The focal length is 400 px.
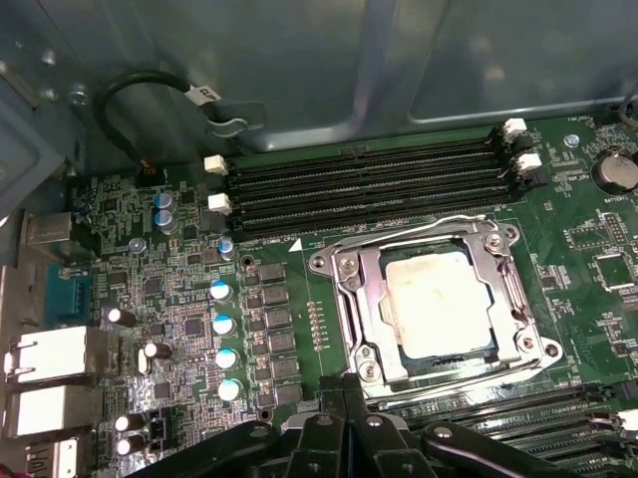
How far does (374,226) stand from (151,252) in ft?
0.345

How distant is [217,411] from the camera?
0.160m

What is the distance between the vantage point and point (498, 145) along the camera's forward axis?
19.8cm

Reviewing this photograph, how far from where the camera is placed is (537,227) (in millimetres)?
193

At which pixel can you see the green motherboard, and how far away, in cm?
[170, 300], 17.5 cm

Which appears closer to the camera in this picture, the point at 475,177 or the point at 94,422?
the point at 94,422

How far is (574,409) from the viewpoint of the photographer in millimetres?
162

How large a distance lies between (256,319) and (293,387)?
34 millimetres

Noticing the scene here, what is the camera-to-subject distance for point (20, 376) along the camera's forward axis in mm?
135

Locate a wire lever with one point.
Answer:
[419, 229]

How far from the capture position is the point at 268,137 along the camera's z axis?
0.200 m

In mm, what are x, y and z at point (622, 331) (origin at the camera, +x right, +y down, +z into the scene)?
(139, 40, 177)

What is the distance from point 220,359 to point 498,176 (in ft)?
0.517

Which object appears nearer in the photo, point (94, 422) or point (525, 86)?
point (94, 422)

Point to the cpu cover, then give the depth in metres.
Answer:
[503,300], 0.173 metres

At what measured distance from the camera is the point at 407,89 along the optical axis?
0.179 m

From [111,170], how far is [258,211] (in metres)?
0.078

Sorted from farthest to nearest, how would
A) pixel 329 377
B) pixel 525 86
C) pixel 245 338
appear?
1. pixel 525 86
2. pixel 245 338
3. pixel 329 377

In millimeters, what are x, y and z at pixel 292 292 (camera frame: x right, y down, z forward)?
(-11, 22, 178)

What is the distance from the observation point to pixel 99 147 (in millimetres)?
174
